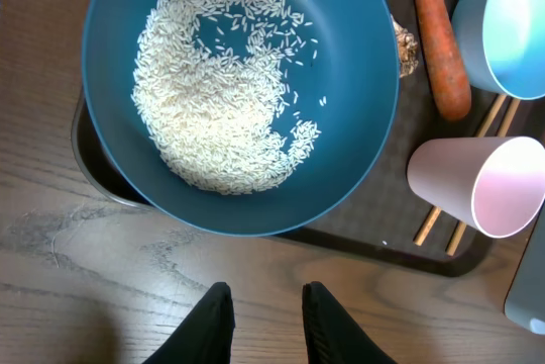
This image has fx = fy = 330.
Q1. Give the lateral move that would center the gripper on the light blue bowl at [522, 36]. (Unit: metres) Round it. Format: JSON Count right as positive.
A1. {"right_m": 0.24}

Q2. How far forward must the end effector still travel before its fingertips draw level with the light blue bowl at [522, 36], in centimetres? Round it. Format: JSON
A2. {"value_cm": 26}

